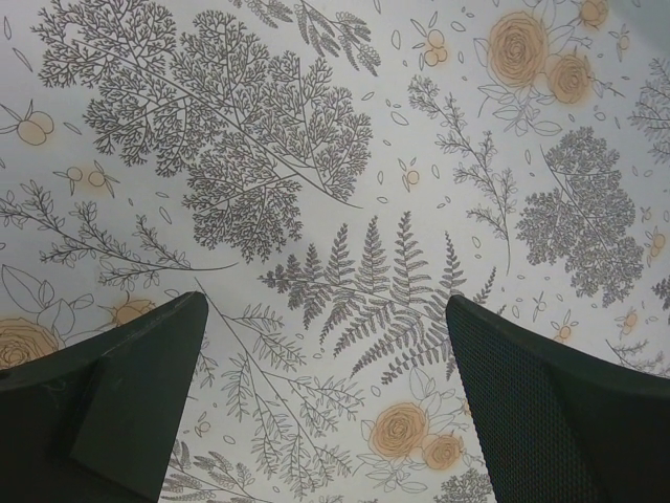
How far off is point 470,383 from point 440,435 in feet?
0.55

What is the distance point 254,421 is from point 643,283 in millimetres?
286

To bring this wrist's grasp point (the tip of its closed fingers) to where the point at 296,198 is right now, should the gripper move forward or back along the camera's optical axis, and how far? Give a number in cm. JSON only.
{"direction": "forward", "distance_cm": 6.1}

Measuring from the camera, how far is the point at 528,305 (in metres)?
0.27

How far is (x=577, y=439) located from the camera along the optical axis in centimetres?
7.2

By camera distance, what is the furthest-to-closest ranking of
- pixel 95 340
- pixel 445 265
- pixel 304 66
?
1. pixel 445 265
2. pixel 304 66
3. pixel 95 340

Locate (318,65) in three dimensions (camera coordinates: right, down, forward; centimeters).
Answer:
(-0.4, -9.2, 19.9)

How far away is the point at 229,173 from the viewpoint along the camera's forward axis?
0.652 feet

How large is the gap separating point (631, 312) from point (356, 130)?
24.9cm

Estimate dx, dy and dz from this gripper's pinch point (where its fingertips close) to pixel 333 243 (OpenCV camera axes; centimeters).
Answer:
(0.5, -2.4, 7.2)

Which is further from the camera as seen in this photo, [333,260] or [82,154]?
[333,260]

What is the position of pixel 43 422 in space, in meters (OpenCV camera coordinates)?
(-0.047, 0.028, 0.068)

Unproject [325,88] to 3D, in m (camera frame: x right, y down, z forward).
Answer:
(-0.001, -0.082, 0.202)

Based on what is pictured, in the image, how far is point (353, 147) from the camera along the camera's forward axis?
0.21 m

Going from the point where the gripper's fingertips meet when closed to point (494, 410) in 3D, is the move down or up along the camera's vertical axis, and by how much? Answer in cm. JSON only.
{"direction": "down", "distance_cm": 2.3}

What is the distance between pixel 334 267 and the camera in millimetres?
225

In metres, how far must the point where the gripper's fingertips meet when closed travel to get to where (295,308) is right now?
0.08

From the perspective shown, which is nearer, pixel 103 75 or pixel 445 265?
pixel 103 75

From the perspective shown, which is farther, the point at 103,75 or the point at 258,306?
the point at 258,306

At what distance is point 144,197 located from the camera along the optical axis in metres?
0.19

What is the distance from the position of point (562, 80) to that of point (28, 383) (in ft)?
0.93

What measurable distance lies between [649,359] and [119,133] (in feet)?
1.28

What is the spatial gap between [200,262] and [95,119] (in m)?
0.08

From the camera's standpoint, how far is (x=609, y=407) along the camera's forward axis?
0.209 ft

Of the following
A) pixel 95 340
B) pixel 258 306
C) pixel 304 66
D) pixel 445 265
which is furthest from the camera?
pixel 445 265

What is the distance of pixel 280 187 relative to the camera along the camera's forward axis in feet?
0.68

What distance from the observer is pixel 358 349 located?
0.789ft
